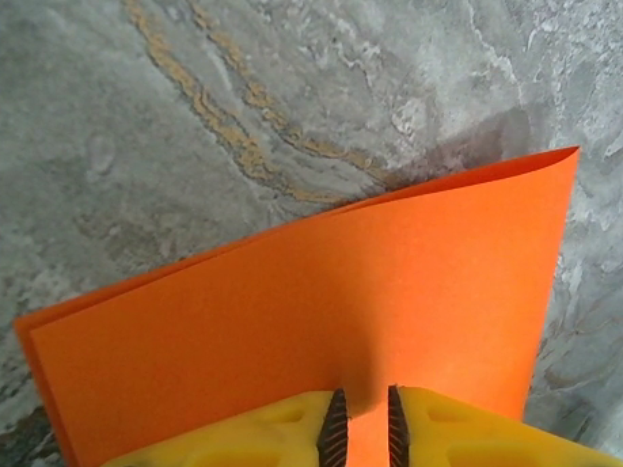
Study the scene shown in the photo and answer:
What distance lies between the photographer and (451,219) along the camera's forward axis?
0.093 m

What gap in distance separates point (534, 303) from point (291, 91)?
0.270ft

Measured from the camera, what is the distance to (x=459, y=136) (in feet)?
0.296

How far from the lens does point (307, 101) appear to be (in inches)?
2.77

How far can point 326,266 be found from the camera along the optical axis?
0.081m

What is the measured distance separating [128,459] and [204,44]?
50 mm

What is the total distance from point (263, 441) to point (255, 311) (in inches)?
0.68

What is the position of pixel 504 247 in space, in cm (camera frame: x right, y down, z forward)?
(3.9, 0.3, 10.5)

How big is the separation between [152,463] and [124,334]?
0.61 inches

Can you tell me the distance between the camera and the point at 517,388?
130 mm

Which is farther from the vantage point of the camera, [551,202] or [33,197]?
[551,202]

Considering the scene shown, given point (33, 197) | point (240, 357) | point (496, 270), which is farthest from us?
point (496, 270)

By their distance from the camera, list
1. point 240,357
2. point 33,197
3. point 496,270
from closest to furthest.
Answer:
1. point 33,197
2. point 240,357
3. point 496,270

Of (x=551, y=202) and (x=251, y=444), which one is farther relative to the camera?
(x=551, y=202)

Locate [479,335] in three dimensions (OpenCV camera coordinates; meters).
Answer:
(0.036, 0.022, 0.111)

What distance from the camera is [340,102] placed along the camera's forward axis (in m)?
0.074

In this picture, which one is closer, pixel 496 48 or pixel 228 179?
pixel 228 179

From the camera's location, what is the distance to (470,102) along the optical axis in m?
0.089

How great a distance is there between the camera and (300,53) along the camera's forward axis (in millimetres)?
68

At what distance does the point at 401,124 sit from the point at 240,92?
28 mm

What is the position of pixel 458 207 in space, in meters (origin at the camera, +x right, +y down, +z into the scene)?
(0.026, -0.005, 0.093)

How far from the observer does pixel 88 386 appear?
0.218 ft

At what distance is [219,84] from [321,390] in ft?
0.172
